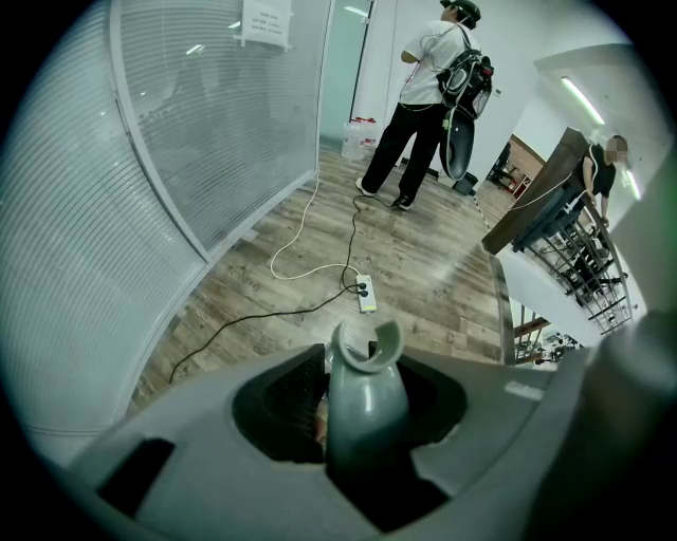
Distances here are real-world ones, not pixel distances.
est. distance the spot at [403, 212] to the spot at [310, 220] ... 0.85 m.
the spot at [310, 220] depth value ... 1.16 m.
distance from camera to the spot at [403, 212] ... 1.38 m.
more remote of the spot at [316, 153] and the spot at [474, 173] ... The spot at [474, 173].
